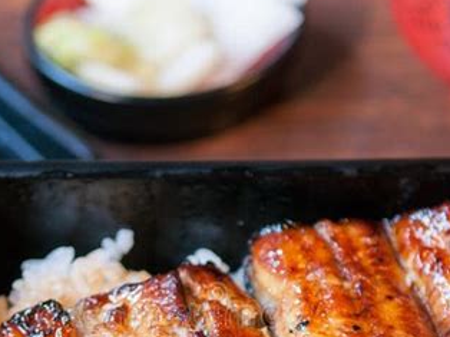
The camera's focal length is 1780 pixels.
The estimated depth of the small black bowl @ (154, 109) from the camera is 23.3 in.
